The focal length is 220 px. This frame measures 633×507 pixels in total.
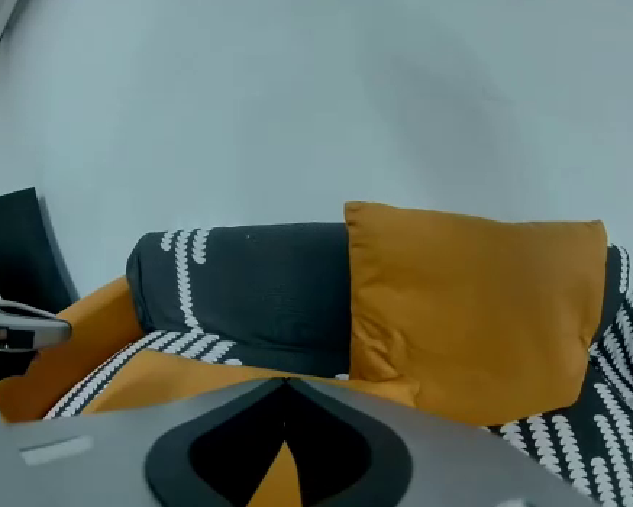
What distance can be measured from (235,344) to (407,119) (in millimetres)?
672

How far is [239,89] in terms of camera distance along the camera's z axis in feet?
1.46

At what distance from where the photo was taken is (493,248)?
0.883 feet

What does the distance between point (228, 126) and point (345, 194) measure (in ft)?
1.08

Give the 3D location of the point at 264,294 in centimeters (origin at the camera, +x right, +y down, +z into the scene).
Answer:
(-12.1, 9.5, 49.1)

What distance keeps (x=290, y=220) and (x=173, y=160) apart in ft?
1.27

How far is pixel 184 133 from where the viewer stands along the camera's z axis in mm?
498

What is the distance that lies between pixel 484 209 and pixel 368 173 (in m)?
0.28

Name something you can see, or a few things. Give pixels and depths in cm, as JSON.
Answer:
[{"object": "upright cushion", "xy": [480, 313], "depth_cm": 26.6}]

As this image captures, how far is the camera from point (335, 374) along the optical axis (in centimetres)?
42.9

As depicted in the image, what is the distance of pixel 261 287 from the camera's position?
49.0 centimetres

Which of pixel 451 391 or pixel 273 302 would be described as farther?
pixel 273 302

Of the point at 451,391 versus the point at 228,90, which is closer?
the point at 451,391

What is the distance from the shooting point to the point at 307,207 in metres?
0.51

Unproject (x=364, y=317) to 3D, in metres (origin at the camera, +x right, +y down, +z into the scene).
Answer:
(0.078, 0.101, 0.338)

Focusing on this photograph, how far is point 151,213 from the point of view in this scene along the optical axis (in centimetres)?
59.5

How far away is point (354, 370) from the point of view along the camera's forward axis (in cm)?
34.5

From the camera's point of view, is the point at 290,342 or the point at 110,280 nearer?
the point at 290,342
